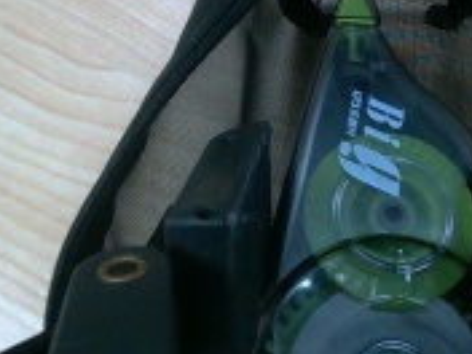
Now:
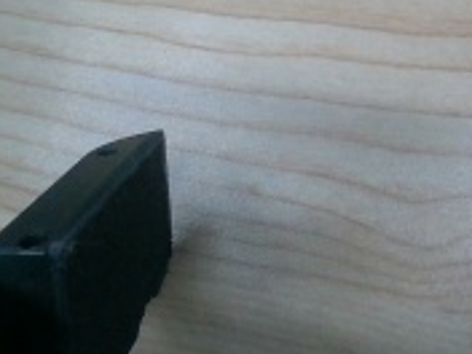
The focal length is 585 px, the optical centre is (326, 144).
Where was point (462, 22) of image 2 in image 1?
out of view
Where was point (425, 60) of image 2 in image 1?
out of view
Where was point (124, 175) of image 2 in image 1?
on the gripper
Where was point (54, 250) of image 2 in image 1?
on the gripper
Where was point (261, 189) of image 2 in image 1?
out of view
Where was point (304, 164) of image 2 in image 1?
out of view
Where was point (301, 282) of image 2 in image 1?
out of view
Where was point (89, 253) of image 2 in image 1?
on the gripper
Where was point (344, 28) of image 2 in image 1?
out of view
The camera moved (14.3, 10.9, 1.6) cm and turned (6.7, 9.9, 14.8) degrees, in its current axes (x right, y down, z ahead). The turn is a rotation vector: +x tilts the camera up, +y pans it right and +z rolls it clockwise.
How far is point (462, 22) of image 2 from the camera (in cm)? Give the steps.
In image 1: out of view, so can't triangulate
Depth ≈ 12.8 cm
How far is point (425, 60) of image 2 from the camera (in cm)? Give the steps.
In image 1: out of view, so can't triangulate
Depth ≈ 12.4 cm
